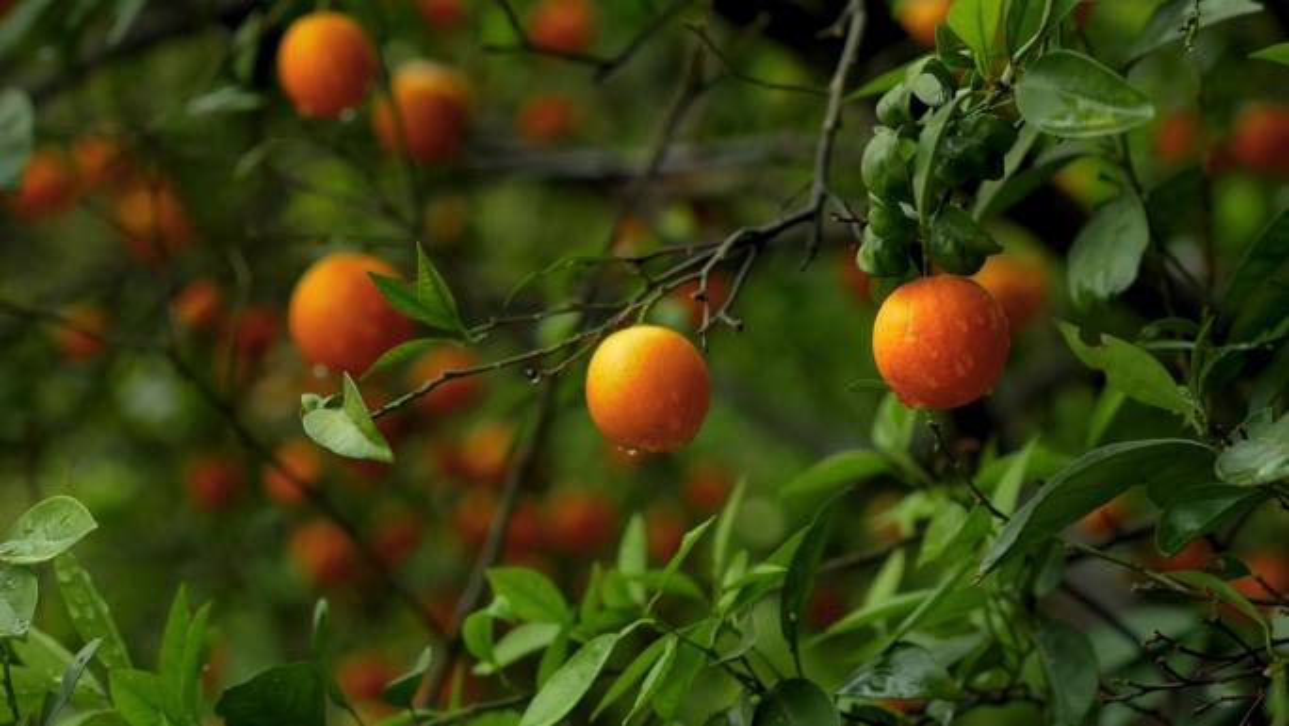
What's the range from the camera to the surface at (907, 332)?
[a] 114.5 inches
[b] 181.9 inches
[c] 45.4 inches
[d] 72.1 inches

[c] 45.4 inches

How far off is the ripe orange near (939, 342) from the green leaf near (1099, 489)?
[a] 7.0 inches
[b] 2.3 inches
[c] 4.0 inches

[c] 4.0 inches

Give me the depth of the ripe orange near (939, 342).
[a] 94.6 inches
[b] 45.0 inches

[b] 45.0 inches

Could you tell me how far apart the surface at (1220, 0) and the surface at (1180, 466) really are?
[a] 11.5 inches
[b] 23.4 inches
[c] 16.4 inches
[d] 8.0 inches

[a] 11.5 inches

